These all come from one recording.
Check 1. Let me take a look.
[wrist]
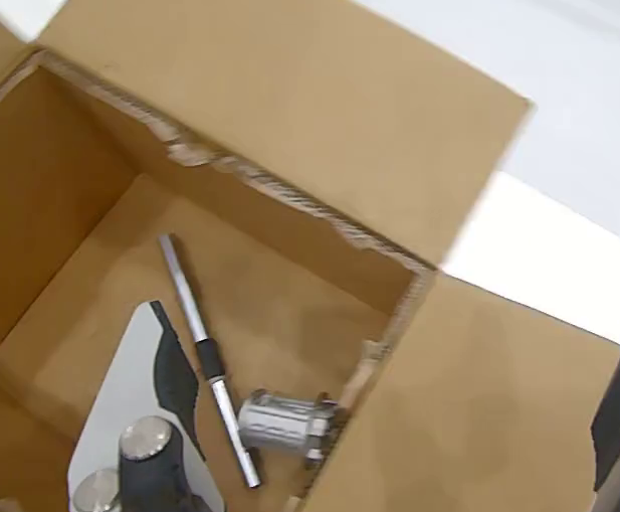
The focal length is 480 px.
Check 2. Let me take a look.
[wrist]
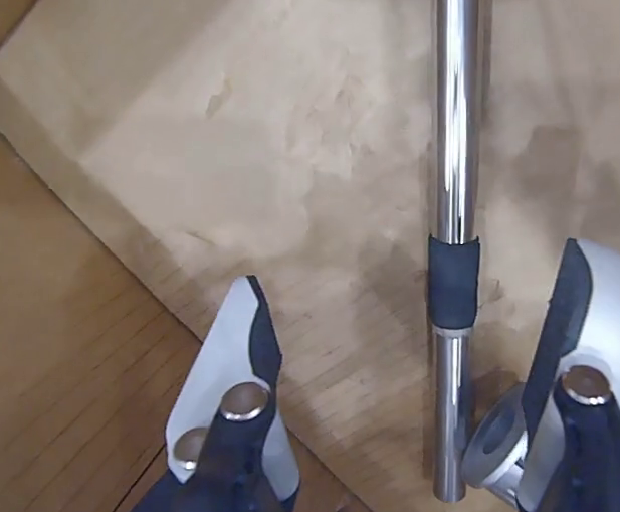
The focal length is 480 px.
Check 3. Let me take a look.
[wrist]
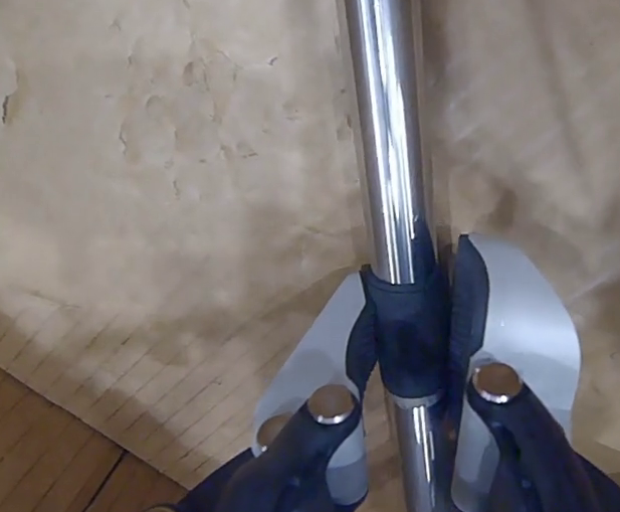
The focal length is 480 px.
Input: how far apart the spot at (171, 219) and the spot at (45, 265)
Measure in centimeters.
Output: I'd say 4.1 centimeters.
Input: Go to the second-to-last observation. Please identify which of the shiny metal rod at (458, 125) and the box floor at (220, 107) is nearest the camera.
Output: the shiny metal rod
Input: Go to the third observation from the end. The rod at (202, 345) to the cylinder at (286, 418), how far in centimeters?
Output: Roughly 10.4 centimeters in a straight line.
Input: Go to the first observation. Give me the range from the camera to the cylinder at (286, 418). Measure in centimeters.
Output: Its depth is about 35.9 centimeters.
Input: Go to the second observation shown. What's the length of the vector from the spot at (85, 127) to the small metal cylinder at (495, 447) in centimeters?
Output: Somewhere around 20.2 centimeters.
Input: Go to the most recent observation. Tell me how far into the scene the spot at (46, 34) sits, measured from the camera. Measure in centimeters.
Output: Depth: 12.4 centimeters.
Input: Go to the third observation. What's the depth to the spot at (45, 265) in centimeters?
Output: It's about 15.3 centimeters away.
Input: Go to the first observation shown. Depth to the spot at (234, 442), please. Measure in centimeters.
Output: 39.6 centimeters.
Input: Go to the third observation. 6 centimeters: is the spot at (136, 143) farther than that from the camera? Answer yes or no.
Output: Yes.
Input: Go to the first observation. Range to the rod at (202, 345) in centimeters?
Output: Approximately 42.4 centimeters.
